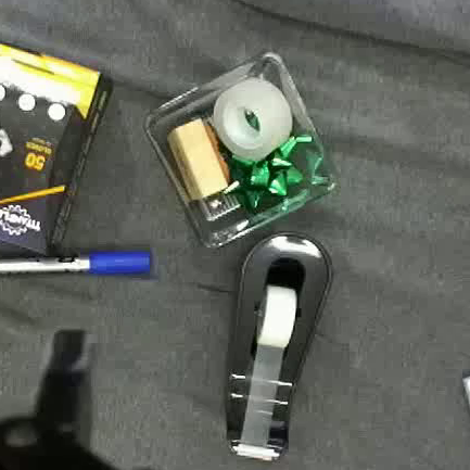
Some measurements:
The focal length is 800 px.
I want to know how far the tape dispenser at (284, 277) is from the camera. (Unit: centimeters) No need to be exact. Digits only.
58
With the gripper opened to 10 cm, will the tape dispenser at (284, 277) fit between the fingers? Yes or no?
Yes.
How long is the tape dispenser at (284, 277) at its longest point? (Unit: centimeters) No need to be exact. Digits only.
16
